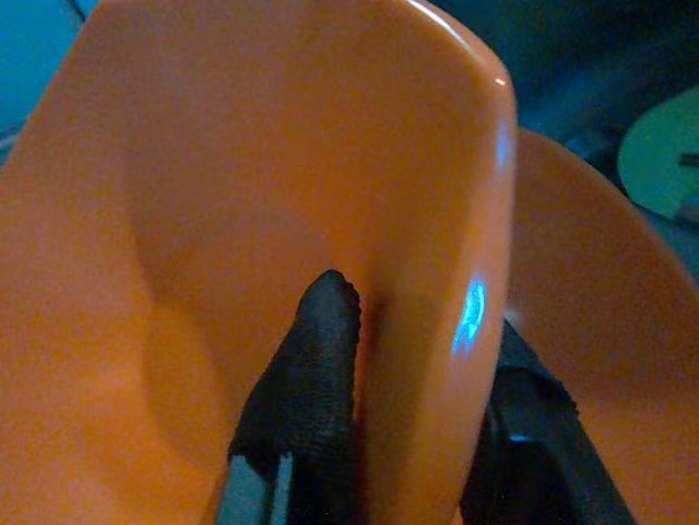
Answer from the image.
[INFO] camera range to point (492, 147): 63 mm.
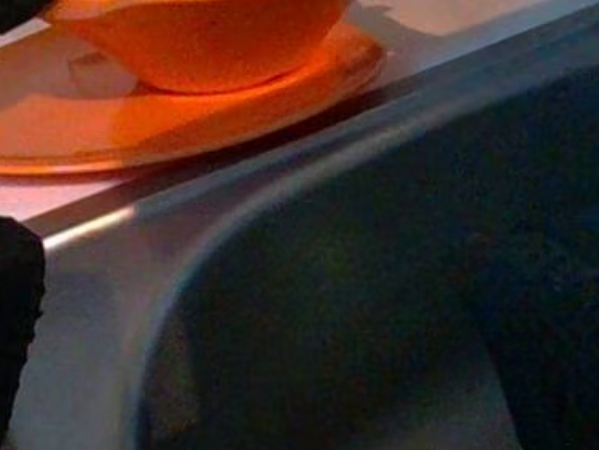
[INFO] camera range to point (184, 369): 194 mm.
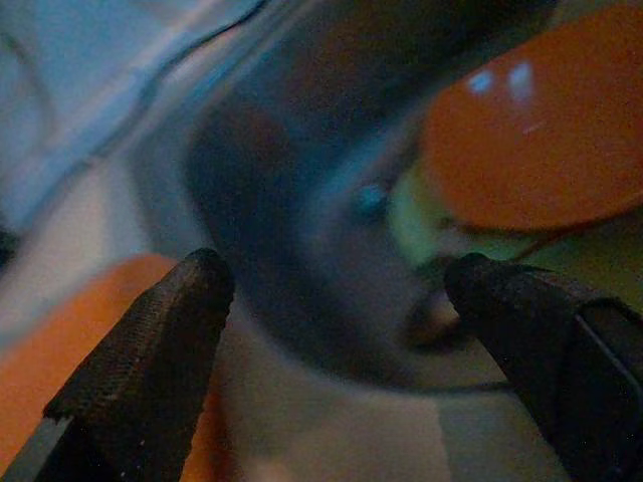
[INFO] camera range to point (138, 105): 416 mm.
